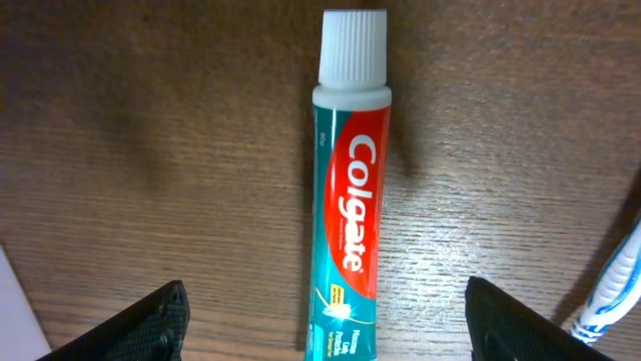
In the wrist camera image, what side-to-side and up-down translation aligns the tool tip with the toothpaste tube located at (x=353, y=94)? Answer in meters. Roughly is fine.
right by 0.01 m / up by 0.06 m

How deep is the toothbrush located at (x=615, y=294) relative to the fingertips, in the gripper's pointing direction? Answer in meters. Roughly is fine.
0.02 m

What lateral offset do the fingertips have to make up to be aligned with the toothbrush located at (x=615, y=294)? Answer in meters. Roughly is fine.
right by 0.11 m

